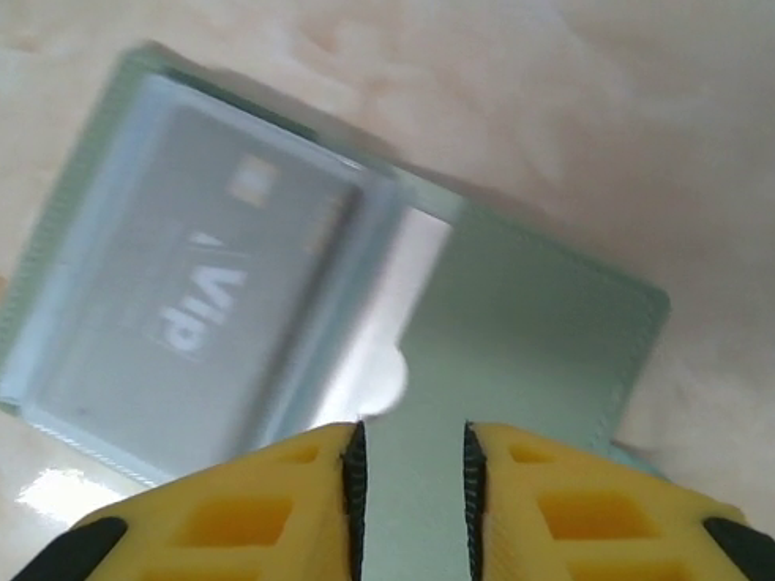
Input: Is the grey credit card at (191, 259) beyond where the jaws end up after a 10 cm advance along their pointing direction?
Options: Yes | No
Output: No
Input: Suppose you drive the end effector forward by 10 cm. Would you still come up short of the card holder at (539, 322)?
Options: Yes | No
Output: No
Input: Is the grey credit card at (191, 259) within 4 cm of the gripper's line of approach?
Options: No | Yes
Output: No
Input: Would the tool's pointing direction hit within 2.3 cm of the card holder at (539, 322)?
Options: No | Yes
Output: No
